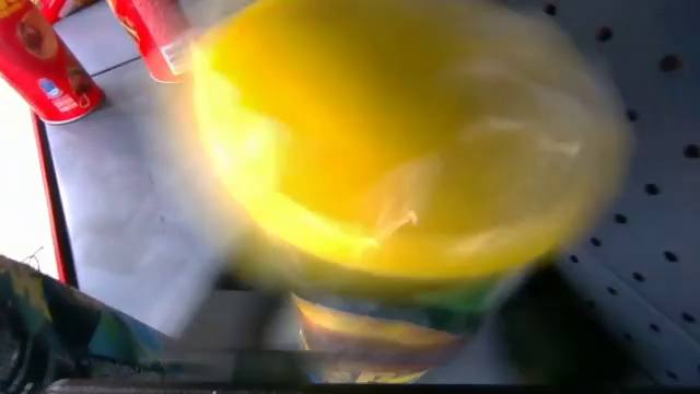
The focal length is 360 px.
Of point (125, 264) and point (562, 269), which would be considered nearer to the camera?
point (562, 269)

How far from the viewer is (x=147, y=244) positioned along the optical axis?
28.9 cm

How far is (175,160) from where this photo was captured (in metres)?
0.340

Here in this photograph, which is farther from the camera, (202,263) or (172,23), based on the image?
(172,23)

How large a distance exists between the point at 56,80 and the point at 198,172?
0.583ft

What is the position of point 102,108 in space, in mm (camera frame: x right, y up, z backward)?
(-273, 98, -395)

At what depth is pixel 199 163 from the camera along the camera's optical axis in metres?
0.335

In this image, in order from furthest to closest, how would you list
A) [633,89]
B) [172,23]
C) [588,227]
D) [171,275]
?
[172,23]
[171,275]
[588,227]
[633,89]

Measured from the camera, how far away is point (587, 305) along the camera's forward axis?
0.752ft

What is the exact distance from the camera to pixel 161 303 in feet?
0.850

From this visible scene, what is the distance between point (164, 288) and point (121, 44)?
1.224 feet

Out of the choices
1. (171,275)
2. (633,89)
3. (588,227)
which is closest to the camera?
(633,89)

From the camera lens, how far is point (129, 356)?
0.164 metres

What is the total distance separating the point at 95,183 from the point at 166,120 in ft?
0.298

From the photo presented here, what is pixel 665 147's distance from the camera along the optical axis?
0.479 feet

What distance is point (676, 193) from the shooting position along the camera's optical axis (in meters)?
0.152

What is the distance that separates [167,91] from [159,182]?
0.429 ft

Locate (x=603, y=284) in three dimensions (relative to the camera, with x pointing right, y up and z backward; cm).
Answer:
(15.2, -5.2, -21.1)

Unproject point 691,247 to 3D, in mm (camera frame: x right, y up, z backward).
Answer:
(152, -23, -157)

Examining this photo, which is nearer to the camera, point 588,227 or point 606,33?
point 606,33

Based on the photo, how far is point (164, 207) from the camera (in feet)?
1.016

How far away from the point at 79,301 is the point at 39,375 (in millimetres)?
39

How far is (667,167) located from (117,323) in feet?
0.838
